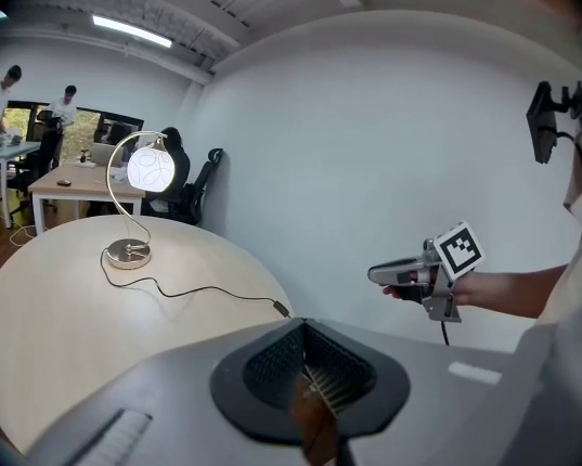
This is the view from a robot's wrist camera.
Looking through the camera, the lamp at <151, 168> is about 34 cm away.
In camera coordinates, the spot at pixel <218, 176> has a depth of 167 cm.
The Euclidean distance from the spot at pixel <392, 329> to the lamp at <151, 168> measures 111 cm.
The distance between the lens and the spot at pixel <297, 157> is 104 cm.
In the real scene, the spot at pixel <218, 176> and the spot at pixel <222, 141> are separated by 44 cm, point to point.
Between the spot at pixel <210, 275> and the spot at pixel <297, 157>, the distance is 88 cm.
